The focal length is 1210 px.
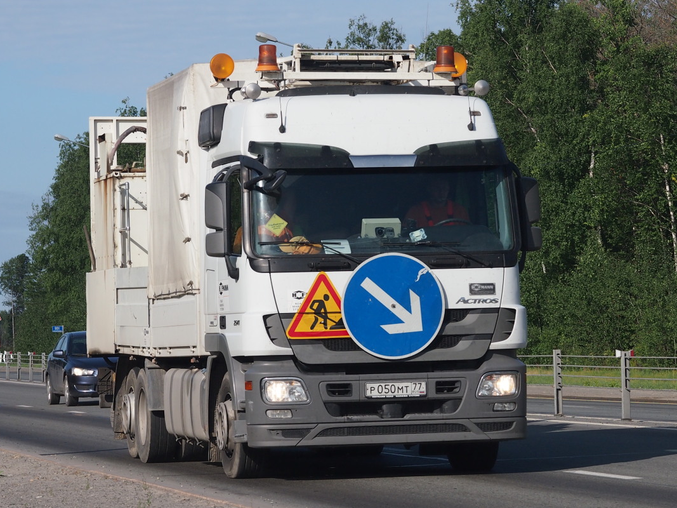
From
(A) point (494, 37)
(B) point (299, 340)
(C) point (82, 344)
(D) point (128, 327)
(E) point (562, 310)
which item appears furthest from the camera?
(A) point (494, 37)

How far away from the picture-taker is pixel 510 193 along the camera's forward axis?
10.1m

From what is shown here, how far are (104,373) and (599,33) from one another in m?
38.1

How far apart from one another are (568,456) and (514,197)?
3.98 meters

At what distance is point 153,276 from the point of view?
42.3 ft

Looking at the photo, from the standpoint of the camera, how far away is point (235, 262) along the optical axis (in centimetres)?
1003

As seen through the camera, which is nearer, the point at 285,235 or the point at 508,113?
the point at 285,235

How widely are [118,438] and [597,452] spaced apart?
569cm

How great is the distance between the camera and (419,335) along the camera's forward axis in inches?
384

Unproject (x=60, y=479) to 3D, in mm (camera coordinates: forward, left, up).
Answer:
(11169, 2557, -2075)

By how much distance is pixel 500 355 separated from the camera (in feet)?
32.9

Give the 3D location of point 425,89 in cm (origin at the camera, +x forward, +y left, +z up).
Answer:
(1097, -79, 149)

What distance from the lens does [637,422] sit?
18.0 metres

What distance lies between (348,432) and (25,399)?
24354 mm

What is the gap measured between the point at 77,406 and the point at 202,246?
58.1ft

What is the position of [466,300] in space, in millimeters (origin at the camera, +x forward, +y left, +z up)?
(9889, -1045, -380)

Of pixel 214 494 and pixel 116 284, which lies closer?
pixel 214 494

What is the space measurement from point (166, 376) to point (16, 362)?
68.2m

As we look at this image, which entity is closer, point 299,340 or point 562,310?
point 299,340

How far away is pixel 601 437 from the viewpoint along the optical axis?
15.5m

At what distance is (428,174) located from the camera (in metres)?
10.1

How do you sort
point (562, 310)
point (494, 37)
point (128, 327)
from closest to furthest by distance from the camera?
point (128, 327), point (562, 310), point (494, 37)

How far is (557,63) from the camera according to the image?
164 ft
